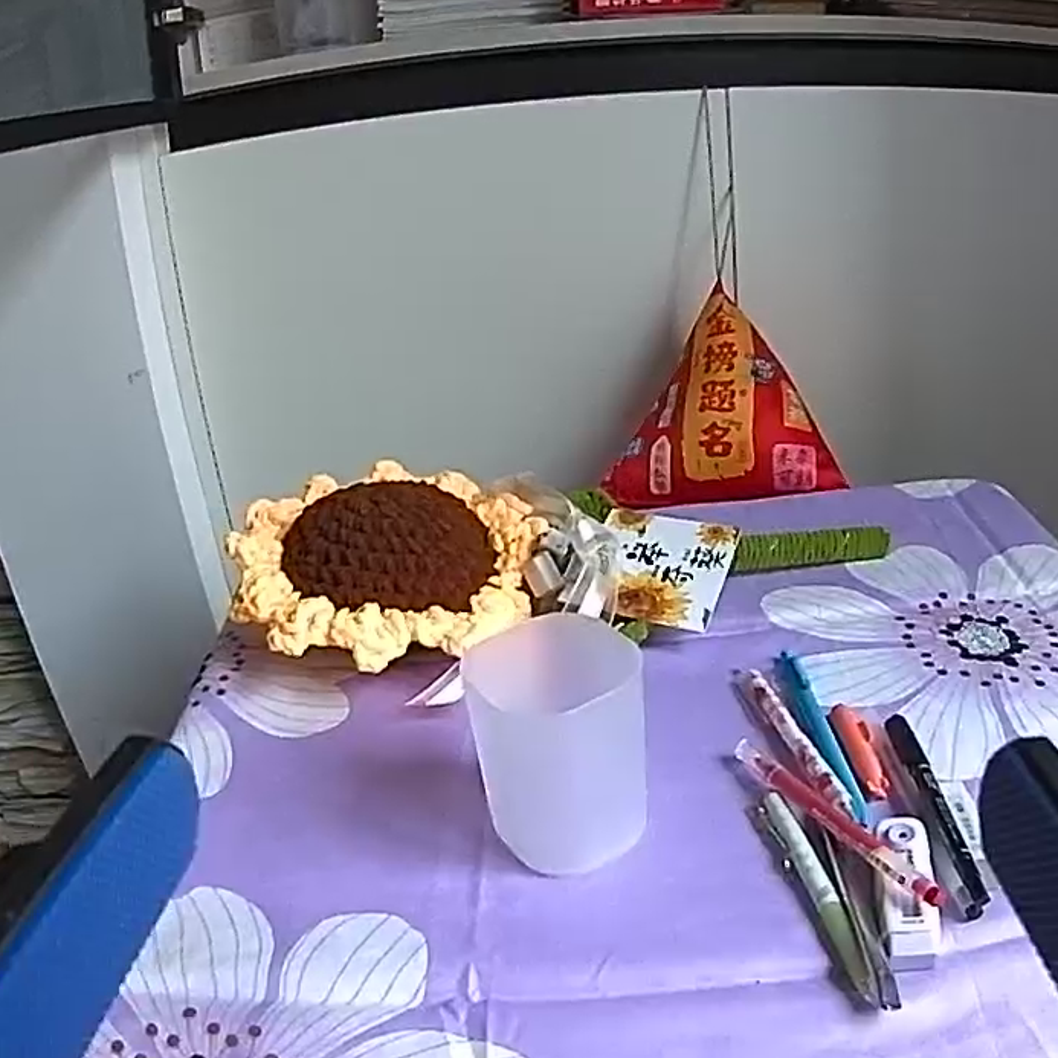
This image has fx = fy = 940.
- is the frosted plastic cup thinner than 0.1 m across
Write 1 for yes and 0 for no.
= 1
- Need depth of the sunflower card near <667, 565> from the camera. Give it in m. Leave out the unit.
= 0.587
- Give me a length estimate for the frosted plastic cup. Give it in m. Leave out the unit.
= 0.117
